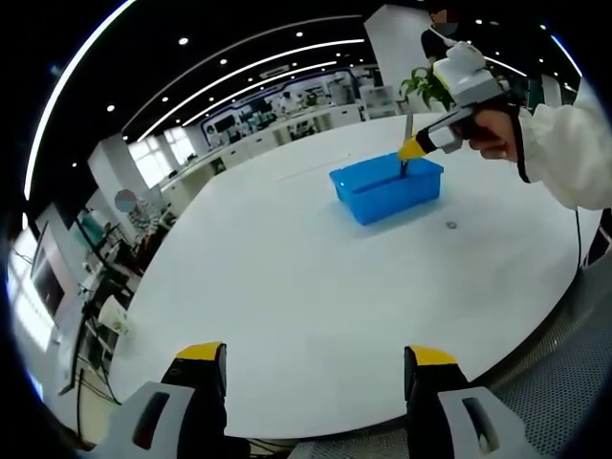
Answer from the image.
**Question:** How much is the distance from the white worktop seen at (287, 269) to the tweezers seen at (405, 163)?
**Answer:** 9.2 inches

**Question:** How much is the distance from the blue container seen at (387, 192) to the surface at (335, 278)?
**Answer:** 5.5 inches

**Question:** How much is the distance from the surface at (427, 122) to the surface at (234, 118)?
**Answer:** 213.4 inches

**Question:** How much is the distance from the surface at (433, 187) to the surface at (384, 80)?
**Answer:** 144.6 inches

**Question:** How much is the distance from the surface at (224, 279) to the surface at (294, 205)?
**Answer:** 8.1 inches

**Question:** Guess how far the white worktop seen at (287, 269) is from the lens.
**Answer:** 10.9 inches

